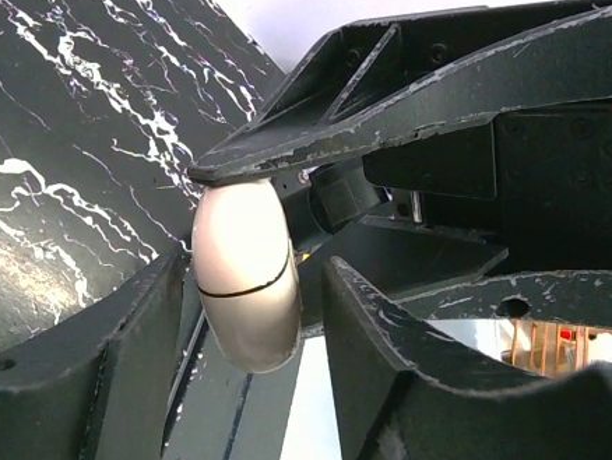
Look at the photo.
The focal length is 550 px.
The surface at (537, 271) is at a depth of 160 millimeters.
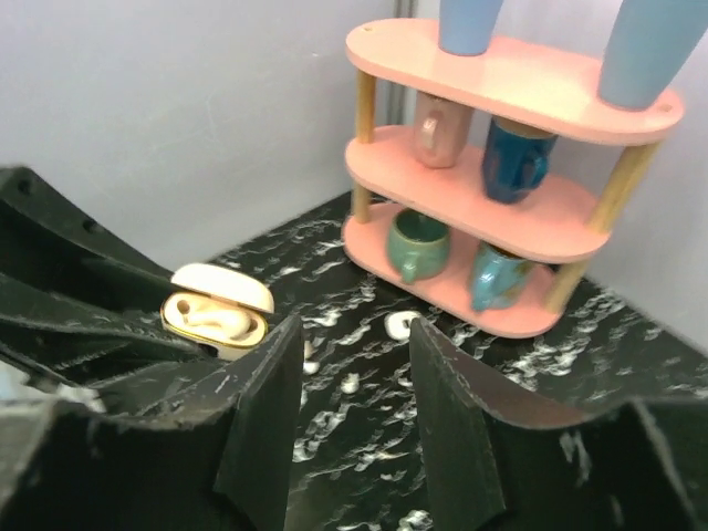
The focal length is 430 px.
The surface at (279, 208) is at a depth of 855 millimeters.
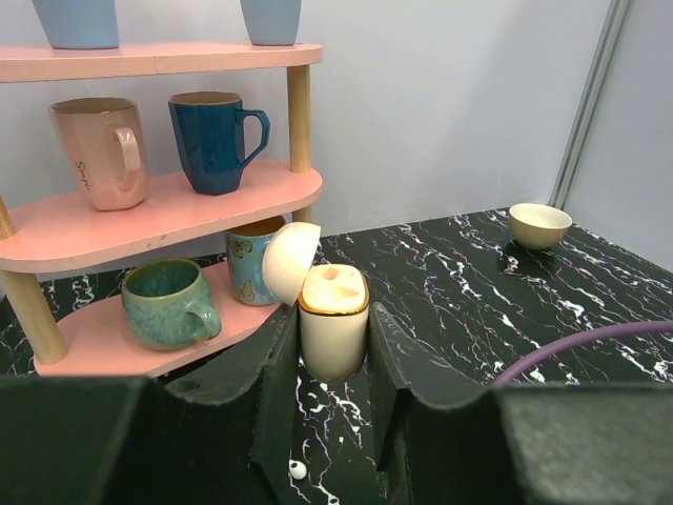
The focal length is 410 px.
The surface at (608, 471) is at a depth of 30 millimeters.
